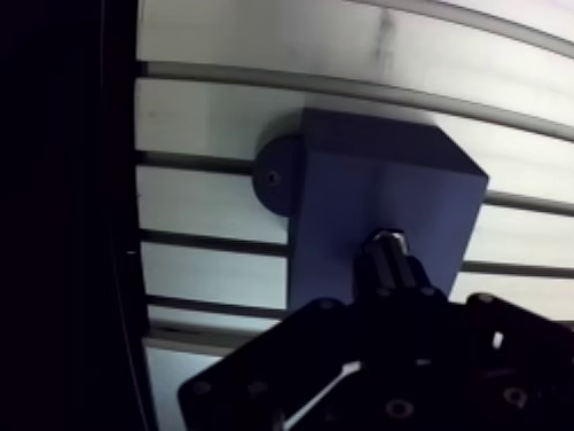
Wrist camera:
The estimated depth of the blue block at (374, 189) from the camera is 16.8 cm.
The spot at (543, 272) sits 27.8 cm from the camera.
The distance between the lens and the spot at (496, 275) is 27.3 cm.
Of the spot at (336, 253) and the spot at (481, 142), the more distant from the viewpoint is the spot at (481, 142).
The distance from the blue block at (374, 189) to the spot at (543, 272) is 19.5 cm.
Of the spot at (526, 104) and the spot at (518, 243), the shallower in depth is the spot at (526, 104).
